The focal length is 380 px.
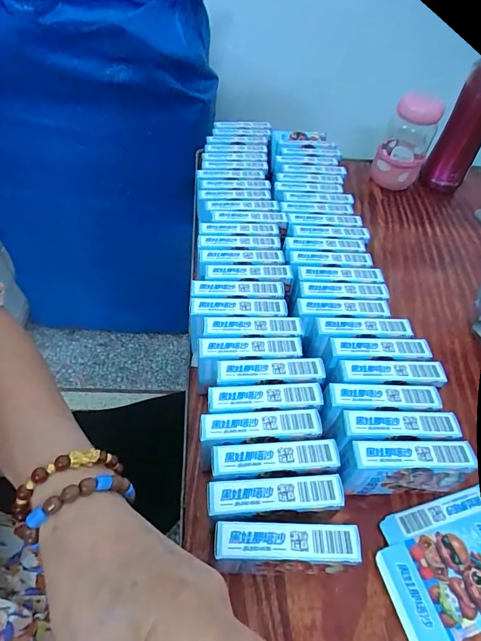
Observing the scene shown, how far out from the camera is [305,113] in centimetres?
92.8

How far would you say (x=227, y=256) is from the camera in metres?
0.405

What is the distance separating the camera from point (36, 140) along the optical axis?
0.704 m

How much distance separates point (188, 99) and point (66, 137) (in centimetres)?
24.1

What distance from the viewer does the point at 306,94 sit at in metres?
0.848

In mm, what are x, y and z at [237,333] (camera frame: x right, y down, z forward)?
(-3, 12, 340)

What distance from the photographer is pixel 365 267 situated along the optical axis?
40.8 centimetres

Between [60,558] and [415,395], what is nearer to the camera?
[60,558]

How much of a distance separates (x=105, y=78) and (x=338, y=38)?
1.219ft

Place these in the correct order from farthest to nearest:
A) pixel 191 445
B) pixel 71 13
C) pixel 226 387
pixel 71 13
pixel 191 445
pixel 226 387

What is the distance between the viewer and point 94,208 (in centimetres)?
84.0

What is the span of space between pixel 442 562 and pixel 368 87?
0.830 m

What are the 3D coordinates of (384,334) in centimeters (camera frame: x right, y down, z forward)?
(13.4, 1.3, 35.0)

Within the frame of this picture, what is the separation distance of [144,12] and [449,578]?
2.538ft

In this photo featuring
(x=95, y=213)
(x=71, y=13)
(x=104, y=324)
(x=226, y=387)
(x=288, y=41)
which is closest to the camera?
(x=226, y=387)

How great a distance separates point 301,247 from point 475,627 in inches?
13.88

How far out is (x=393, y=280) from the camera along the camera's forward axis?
0.505 m

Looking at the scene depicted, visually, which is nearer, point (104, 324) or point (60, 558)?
point (60, 558)

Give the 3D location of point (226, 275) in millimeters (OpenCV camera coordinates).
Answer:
(-14, -46, 387)

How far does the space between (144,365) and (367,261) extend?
857mm

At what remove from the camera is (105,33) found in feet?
1.727

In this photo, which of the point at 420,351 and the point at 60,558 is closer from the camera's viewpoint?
the point at 60,558

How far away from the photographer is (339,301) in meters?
0.374
